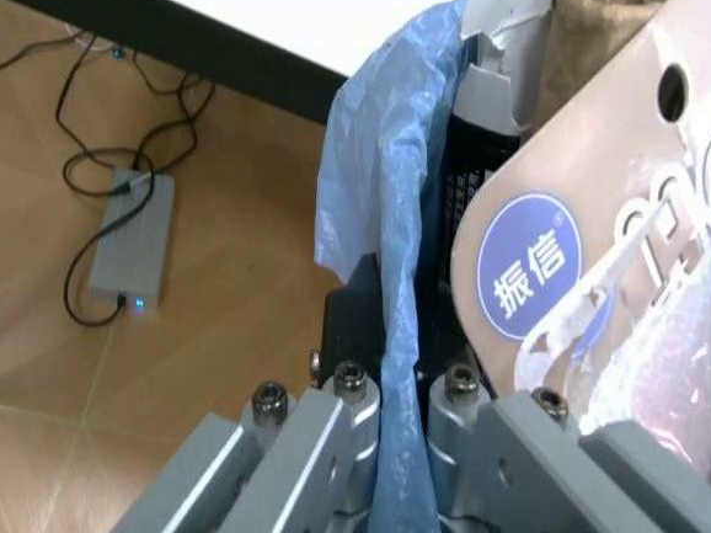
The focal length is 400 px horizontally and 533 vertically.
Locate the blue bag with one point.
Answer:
(389, 352)

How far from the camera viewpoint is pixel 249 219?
1.074m

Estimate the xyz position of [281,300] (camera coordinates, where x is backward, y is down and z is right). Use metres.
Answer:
(-1.015, 0.066, -0.188)

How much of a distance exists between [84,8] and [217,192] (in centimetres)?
89.1

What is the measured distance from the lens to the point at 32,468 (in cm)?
72.1

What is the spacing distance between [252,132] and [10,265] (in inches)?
24.92

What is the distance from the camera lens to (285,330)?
98.7 cm

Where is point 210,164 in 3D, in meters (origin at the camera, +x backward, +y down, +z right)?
(-1.102, -0.210, -0.397)

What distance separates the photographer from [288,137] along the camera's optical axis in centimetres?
123.1

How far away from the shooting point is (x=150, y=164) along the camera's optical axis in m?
1.033

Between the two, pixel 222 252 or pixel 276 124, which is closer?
pixel 222 252

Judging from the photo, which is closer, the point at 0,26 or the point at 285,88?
the point at 285,88

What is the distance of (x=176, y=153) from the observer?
1.080 meters

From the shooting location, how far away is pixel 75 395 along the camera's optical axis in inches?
31.02

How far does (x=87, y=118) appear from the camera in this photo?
103.2 cm

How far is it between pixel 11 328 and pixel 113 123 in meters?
0.457

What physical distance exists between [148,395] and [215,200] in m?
0.414
